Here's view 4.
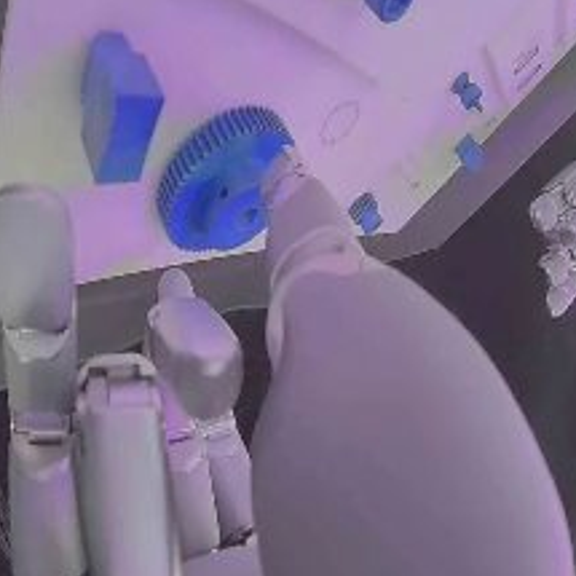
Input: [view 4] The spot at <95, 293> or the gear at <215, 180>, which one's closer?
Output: the gear at <215, 180>
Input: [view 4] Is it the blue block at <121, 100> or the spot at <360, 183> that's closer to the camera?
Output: the blue block at <121, 100>
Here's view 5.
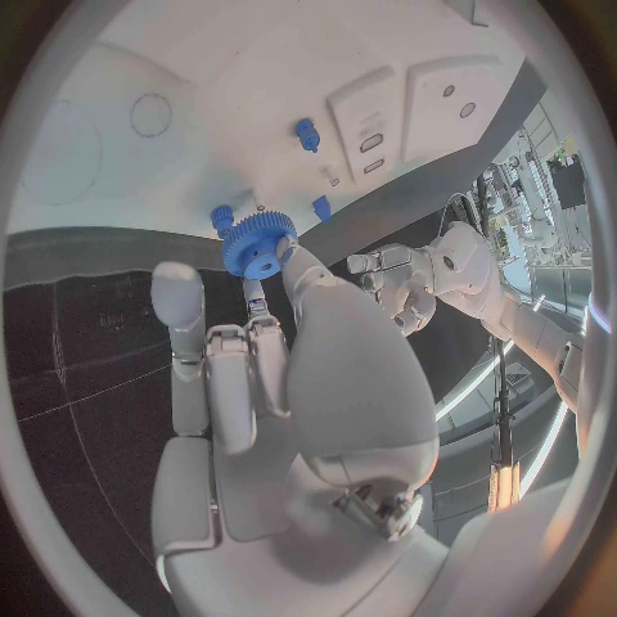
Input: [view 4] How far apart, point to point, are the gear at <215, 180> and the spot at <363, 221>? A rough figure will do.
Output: 6 inches
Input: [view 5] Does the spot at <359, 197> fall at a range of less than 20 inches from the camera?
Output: yes
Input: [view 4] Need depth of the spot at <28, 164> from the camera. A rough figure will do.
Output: 4 inches
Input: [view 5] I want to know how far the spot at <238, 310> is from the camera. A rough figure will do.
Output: 28 inches
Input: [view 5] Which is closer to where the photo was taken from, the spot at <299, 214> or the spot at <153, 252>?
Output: the spot at <153, 252>
